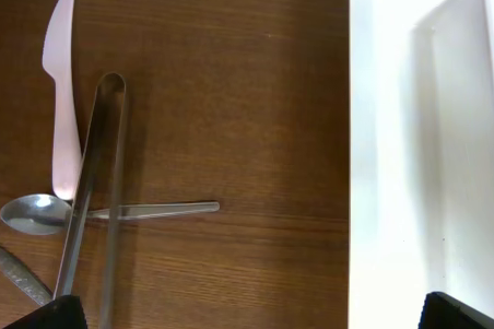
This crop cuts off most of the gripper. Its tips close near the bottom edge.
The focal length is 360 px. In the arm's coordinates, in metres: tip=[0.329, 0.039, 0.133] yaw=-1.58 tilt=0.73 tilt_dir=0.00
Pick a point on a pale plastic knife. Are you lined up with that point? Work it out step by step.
Pale plastic knife: pixel (61, 94)
Going straight down, the gripper lands at: (255, 298)
Error right in the image ≈ -0.147 m
Error up in the image ≈ 0.144 m
Image right, in the arm's axes = (cos(yaw), sin(yaw)) = (cos(-1.58), sin(-1.58)) = (-0.009, -1.000)
Image up, in the arm's axes = (-sin(yaw), cos(yaw)) = (1.000, -0.009)
Move = error right × image right + error up × image up = -0.147 × (-0.009, -1.000) + 0.144 × (1.000, -0.009) = (0.145, 0.146) m
Goal = tip + move = (0.329, 0.039) + (0.145, 0.146) = (0.474, 0.185) m
Length of the move = √(0.145² + 0.146²) = 0.206 m
Lined up (within 0.02 m)? 0.206 ≥ 0.02, so no
